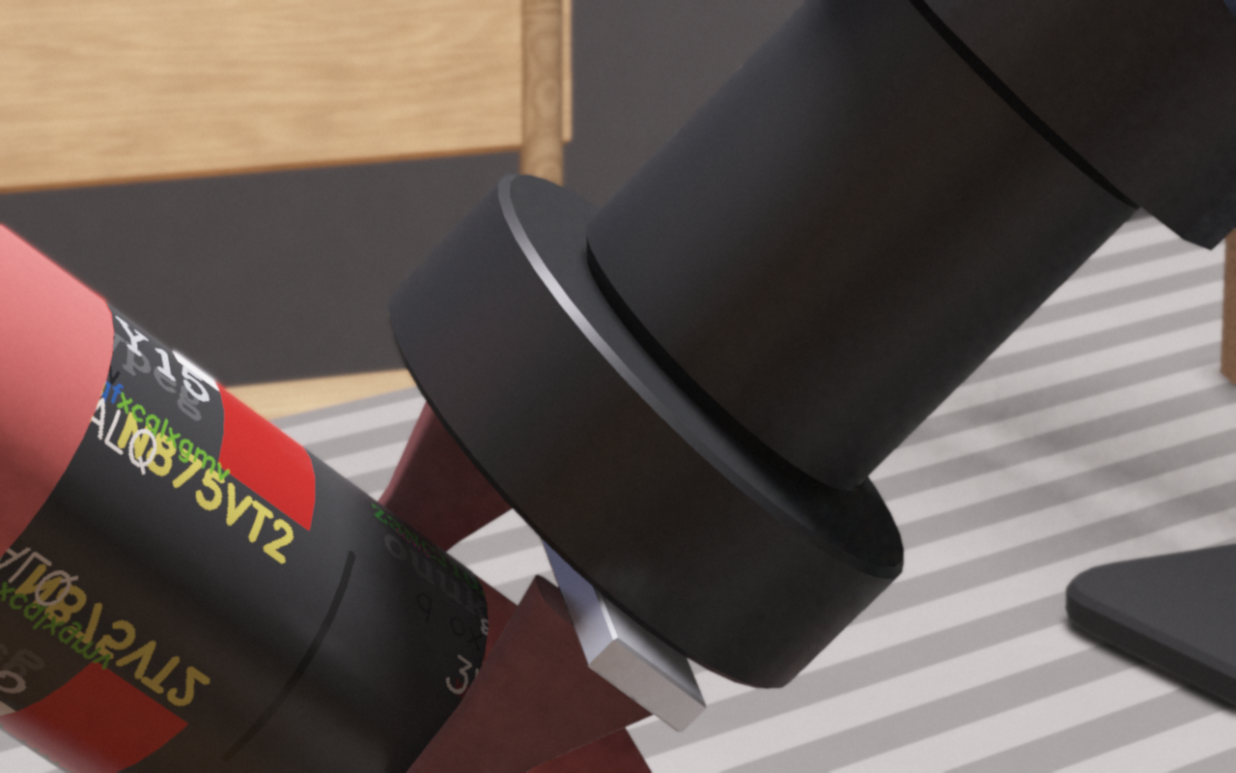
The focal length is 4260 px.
Please tell me the depth of the surface at (1081, 107) as seen from the camera. I need it in inches. Format: JSON
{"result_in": 23.0}
Which lies at a shorter distance from the camera: the surface at (1188, 457) or the surface at (30, 129)? Format: JSON
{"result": "surface at (1188, 457)"}
Guess how far the surface at (342, 496) is from the lens. I need it in inches. Format: JSON
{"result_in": 24.8}
Measure how far the surface at (1081, 107) and the surface at (699, 403) are from each other. I need it in inches. Format: JSON
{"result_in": 2.8}
